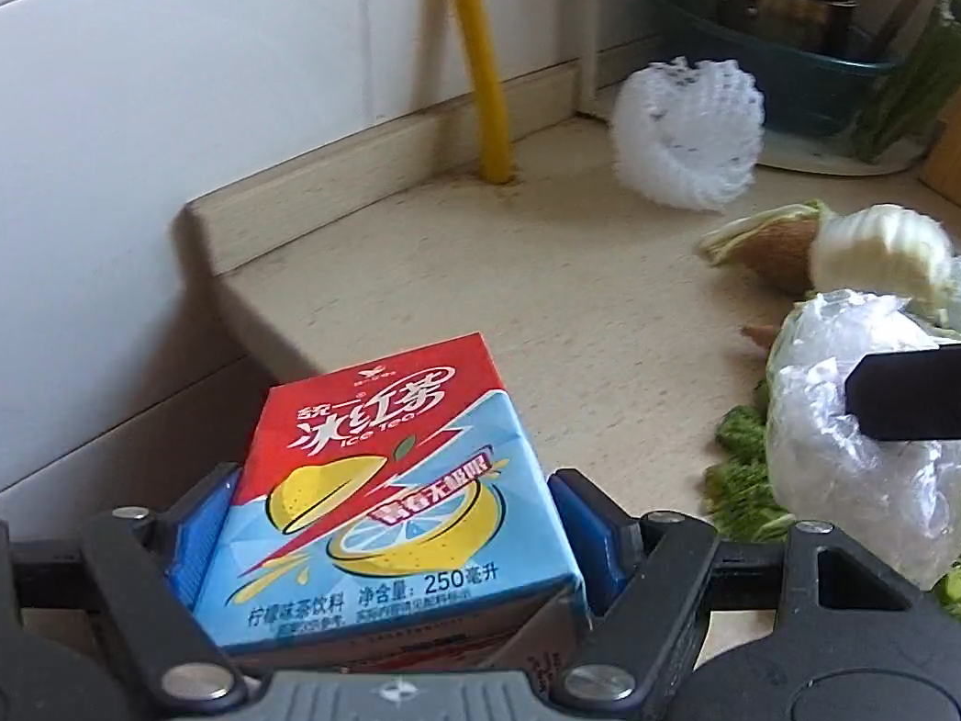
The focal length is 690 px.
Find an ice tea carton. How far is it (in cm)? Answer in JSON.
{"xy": [381, 498], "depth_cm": 11.7}
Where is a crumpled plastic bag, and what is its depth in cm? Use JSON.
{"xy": [848, 407], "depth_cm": 14.9}
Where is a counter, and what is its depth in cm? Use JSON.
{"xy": [482, 269], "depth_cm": 35.2}
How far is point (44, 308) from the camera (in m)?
0.309
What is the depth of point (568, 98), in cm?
48.7
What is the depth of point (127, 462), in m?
0.392
